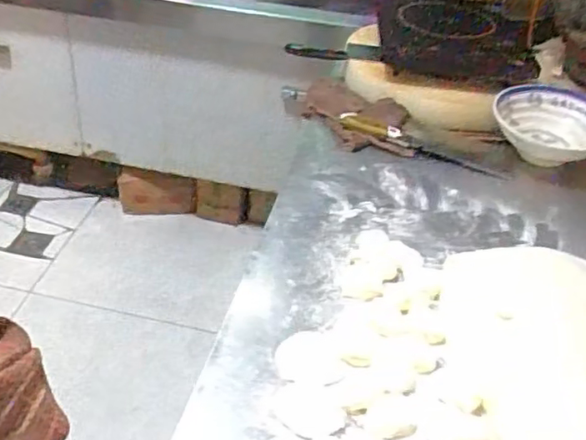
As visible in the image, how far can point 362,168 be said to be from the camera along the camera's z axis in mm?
1040

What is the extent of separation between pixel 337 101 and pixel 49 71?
3.555 feet

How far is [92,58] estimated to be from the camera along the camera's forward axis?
5.966ft

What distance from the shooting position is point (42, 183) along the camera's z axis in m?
2.145

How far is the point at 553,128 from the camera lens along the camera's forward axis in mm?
1116

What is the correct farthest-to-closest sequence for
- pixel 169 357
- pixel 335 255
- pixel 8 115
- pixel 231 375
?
pixel 8 115, pixel 169 357, pixel 335 255, pixel 231 375

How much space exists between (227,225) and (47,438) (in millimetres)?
1874

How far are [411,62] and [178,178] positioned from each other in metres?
1.008

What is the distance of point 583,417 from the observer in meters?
0.644

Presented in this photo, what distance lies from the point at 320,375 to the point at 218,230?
1.456 metres

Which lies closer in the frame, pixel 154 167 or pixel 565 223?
pixel 565 223

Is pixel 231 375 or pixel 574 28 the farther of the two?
pixel 574 28

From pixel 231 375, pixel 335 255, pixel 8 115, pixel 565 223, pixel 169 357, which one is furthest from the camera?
pixel 8 115

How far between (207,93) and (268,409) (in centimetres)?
132.5

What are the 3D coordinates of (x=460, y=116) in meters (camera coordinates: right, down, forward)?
(0.306, -0.190, 1.165)

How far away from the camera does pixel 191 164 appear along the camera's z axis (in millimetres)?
1998

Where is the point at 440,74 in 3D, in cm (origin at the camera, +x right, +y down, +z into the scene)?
(29.0, -28.6, 125.0)

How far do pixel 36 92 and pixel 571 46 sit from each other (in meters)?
1.515

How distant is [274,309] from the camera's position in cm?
77.1

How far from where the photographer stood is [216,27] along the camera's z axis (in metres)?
1.674

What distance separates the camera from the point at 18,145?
2.060m

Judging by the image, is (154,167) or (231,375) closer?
(231,375)

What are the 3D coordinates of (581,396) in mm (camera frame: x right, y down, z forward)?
(291, 178, 659)
